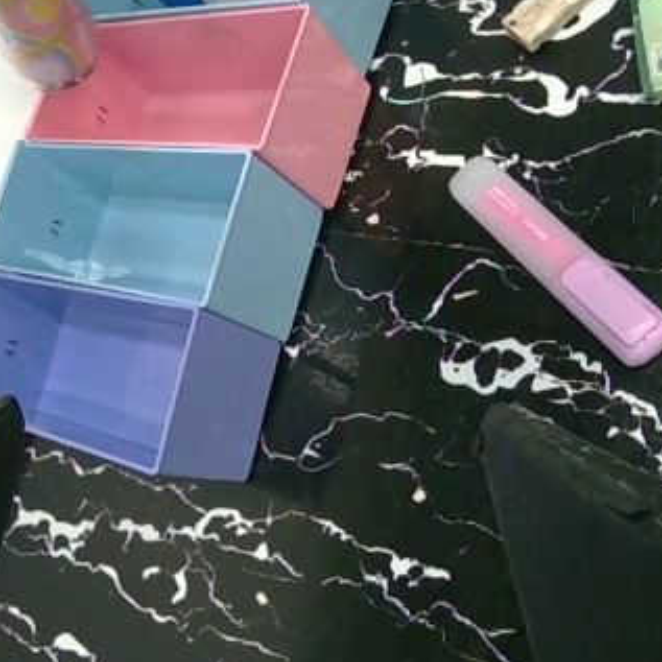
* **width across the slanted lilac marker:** 0.9 inches
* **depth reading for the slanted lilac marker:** 13.0 inches
